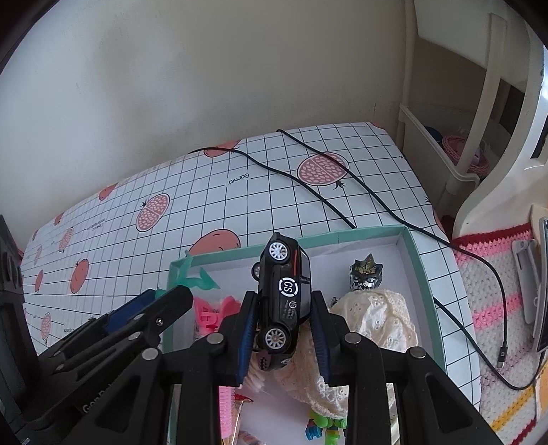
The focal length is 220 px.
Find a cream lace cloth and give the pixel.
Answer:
(376, 320)

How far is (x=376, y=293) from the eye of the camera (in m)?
0.134

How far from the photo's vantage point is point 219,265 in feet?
0.784

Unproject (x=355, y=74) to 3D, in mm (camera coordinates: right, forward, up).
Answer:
(153, 325, 284)

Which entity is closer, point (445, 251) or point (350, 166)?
point (445, 251)

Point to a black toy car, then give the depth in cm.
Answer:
[284, 291], 10.6 cm

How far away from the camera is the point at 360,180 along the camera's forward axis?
282 mm

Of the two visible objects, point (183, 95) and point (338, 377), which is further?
point (183, 95)

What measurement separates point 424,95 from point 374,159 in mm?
241

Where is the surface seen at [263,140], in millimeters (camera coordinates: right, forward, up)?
(-20, 386, 152)

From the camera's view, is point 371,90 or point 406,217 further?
point 371,90

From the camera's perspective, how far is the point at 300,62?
311mm

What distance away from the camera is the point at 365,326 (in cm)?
11.9

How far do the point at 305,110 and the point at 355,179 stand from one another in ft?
0.666

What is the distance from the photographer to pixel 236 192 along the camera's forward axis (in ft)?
1.041

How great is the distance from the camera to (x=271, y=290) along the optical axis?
10.7 centimetres

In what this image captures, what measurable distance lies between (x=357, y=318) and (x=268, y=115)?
0.388 meters

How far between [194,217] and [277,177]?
0.443 feet

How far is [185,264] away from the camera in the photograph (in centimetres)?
23.7
